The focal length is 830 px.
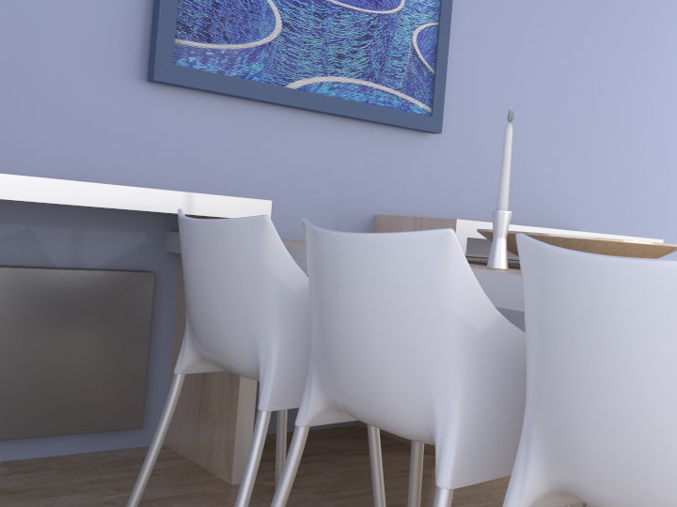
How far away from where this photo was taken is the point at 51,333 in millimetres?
2505

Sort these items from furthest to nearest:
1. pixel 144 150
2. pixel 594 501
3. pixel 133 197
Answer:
1. pixel 144 150
2. pixel 133 197
3. pixel 594 501

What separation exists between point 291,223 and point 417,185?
63 cm

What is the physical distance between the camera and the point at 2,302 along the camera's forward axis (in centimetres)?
242

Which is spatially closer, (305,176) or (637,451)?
(637,451)

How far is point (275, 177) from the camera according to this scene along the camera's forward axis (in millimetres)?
3014

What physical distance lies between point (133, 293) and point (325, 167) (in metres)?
0.89

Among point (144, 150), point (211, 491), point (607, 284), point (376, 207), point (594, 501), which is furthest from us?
point (376, 207)

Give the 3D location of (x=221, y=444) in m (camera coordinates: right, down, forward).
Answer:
(-0.35, 0.57, 2.53)

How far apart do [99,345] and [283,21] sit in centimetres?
126

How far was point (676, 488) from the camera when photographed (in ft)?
3.34

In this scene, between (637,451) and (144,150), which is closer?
(637,451)

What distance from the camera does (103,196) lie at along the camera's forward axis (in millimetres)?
2176

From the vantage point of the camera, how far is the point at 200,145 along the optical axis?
2832mm

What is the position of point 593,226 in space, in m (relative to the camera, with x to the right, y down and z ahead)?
(1.28, -0.13, 4.13)

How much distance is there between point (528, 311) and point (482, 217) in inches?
97.8

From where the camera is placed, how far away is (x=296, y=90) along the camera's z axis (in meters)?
2.96

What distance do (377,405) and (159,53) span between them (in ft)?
5.22

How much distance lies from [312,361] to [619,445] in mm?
756

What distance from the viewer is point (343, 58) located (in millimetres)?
3068

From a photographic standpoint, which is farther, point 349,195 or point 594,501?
point 349,195

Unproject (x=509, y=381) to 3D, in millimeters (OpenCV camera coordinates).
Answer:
(296, 222, 1443)

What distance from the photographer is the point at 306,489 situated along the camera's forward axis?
247 cm
